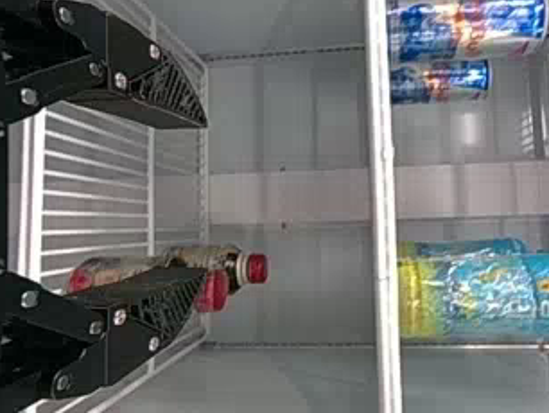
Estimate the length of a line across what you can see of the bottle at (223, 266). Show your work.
Actual span ~ 13.3 cm
Edges: (168, 249), (266, 280)
Span in pixels = sqrt((266 - 168)**2 + (280 - 249)**2) = 103 px
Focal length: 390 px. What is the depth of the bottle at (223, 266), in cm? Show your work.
Depth = focal length * actual span / span in pixels = 390 * 13.3 / 103 = 50.4 cm
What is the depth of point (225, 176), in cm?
64.5
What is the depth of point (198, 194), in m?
0.64
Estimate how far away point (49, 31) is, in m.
0.11
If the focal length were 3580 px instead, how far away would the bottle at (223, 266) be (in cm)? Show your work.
Depth = focal length * actual span / span in pixels = 3580 * 13.3 / 103 = 462.3 cm
